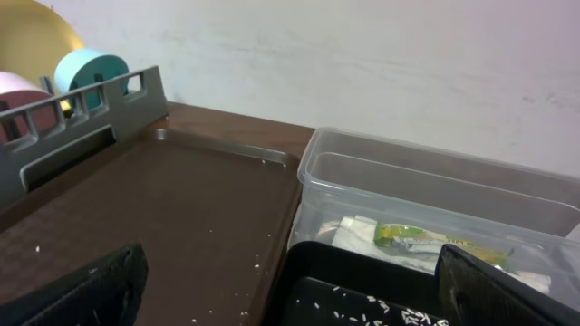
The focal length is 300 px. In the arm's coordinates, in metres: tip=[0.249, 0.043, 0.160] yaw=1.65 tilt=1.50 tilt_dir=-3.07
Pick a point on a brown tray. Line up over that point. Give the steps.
Brown tray: pixel (184, 193)
Going straight down, the gripper lands: below the picture
Gap right in the picture ≈ -0.128 m
Gap up in the picture ≈ 0.254 m
Picture right, in the arm's axes = (cos(yaw), sin(yaw)) = (cos(1.65), sin(1.65)) = (-0.079, 0.997)
Picture up, in the arm's axes = (-sin(yaw), cos(yaw)) = (-0.997, -0.079)
Move = gap right × picture right + gap up × picture up = -0.128 × (-0.079, 0.997) + 0.254 × (-0.997, -0.079) = (-0.243, -0.148) m
New position = tip + move = (0.249, 0.043) + (-0.243, -0.148) = (0.006, -0.105) m
Length of the move = √((-0.243)² + (-0.148)²) = 0.285 m
Lined up already (within 0.02 m)? 0.285 ≥ 0.02, so no
